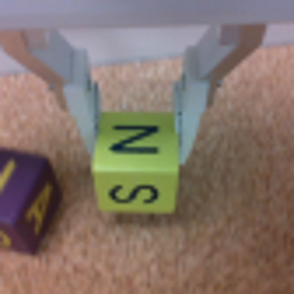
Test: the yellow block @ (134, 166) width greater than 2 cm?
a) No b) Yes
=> b
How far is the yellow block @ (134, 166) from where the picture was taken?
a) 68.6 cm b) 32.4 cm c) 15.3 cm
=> c
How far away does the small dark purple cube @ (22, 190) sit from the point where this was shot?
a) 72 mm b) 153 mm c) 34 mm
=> b
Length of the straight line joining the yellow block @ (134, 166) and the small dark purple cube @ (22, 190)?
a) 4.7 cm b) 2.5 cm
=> a
